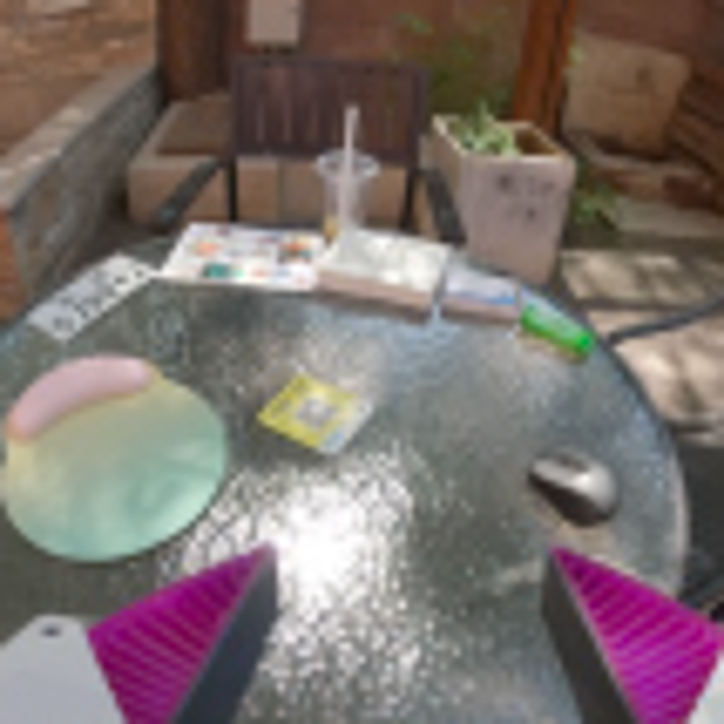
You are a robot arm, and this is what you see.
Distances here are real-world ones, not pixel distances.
range the spot at 504,260 to the spot at 172,199 - 1.32 m
distance from the spot at 57,274 to the spot at 294,131 - 1.19 m
Distance (the spot at 382,280, the spot at 159,422) - 0.33 m
